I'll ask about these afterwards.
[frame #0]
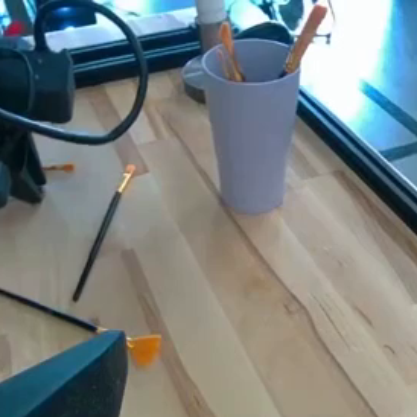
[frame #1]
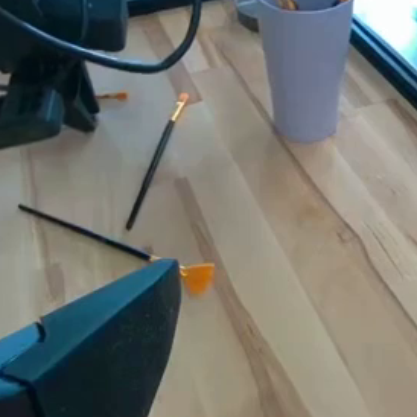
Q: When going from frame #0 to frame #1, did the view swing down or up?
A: Down.
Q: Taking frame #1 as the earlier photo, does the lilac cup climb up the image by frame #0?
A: No.
